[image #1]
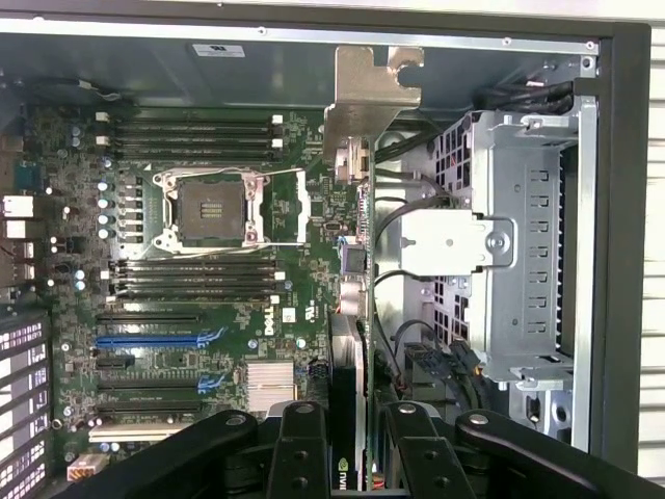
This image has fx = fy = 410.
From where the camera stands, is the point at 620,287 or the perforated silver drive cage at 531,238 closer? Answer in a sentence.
In the comparison between the point at 620,287 and the perforated silver drive cage at 531,238, the closer to the camera is the point at 620,287.
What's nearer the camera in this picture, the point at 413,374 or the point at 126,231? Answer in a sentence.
Of the point at 413,374 and the point at 126,231, the camera is closer to the point at 413,374.
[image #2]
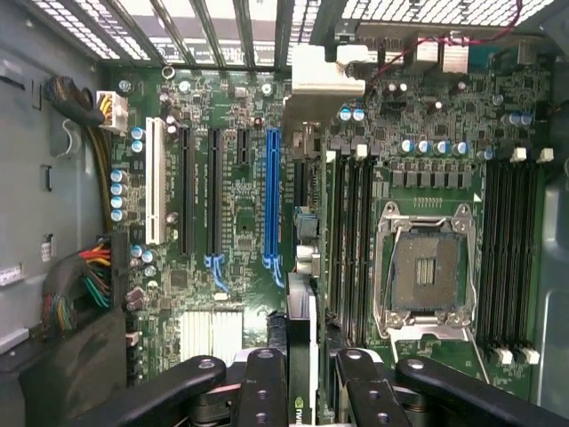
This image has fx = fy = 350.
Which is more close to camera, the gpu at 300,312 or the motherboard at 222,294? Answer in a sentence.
From the camera's viewpoint, the closer of the gpu at 300,312 and the motherboard at 222,294 is the gpu.
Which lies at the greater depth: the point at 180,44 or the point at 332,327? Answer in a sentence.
Depth comparison of the point at 180,44 and the point at 332,327: the farther is the point at 180,44.
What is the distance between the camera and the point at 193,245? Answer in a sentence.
The estimated depth of the point at 193,245 from the camera is 10.0 inches.
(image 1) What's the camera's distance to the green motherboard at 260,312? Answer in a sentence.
The estimated depth of the green motherboard at 260,312 from the camera is 14.6 inches.
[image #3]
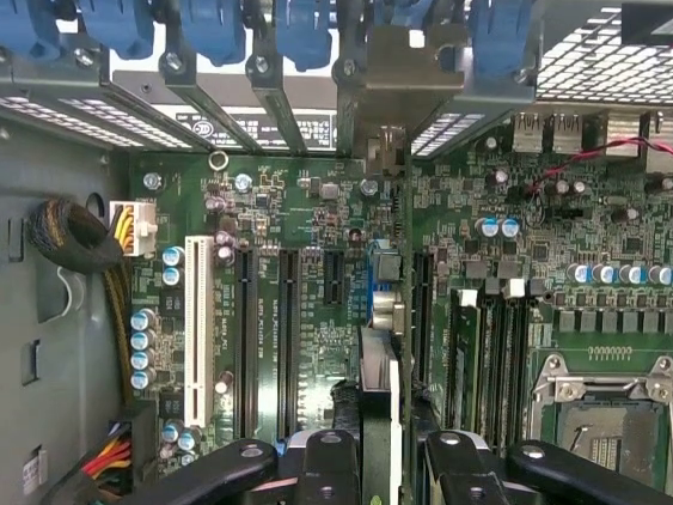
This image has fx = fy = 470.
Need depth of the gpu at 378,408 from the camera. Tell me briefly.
The depth of the gpu at 378,408 is 5.2 inches.
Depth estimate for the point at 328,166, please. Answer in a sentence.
In this image, the depth of the point at 328,166 is roughly 8.6 inches.
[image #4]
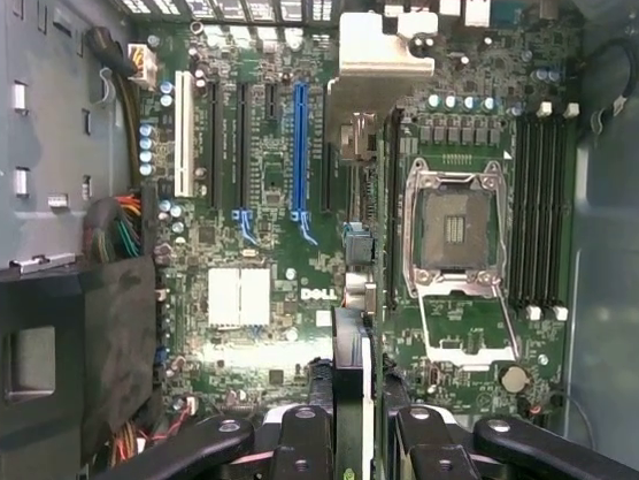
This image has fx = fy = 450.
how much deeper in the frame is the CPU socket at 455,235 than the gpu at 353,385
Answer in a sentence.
The extra depth of the CPU socket at 455,235 over the gpu at 353,385 is 8.0 inches.
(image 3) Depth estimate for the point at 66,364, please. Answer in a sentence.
The distance from the camera to the point at 66,364 is 7.3 inches.
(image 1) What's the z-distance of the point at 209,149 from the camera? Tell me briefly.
The point at 209,149 sits 14.3 inches from the camera.
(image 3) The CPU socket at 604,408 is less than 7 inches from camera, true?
no
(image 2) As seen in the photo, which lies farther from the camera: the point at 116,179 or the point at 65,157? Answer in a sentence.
Checking the point at 116,179 against the point at 65,157, the farther from the camera turns out to be the point at 116,179.
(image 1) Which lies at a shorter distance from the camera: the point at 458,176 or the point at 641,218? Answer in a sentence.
From the camera's viewpoint, the closer of the point at 458,176 and the point at 641,218 is the point at 641,218.
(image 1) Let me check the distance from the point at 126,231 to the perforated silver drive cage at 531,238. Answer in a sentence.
The perforated silver drive cage at 531,238 lies at a distance from the point at 126,231 of about 13.1 inches.
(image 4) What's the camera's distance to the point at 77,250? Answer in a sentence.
Measured from the camera, the point at 77,250 is 10.2 inches away.
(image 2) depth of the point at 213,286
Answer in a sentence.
Along the camera's viewing axis, the point at 213,286 is 10.1 inches out.
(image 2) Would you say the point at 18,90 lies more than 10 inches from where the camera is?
no
